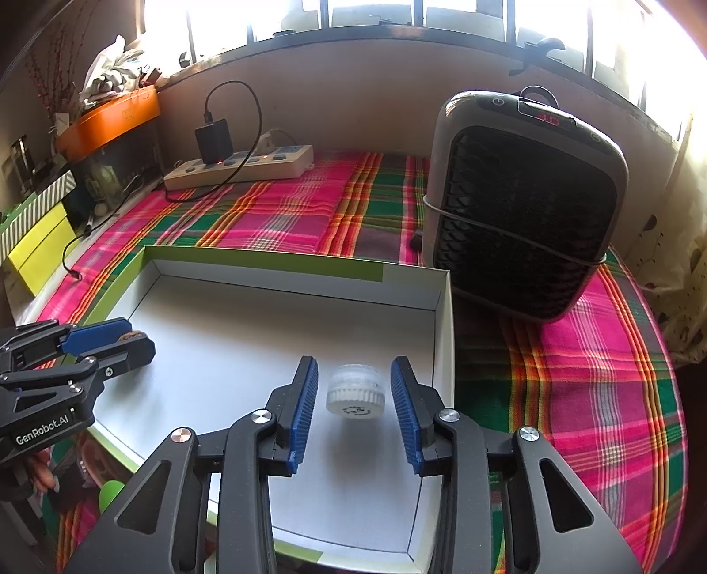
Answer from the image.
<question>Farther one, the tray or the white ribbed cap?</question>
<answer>the tray</answer>
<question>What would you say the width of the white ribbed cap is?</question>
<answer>2.5 cm</answer>
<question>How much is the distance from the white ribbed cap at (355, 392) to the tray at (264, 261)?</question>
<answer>10.3 cm</answer>
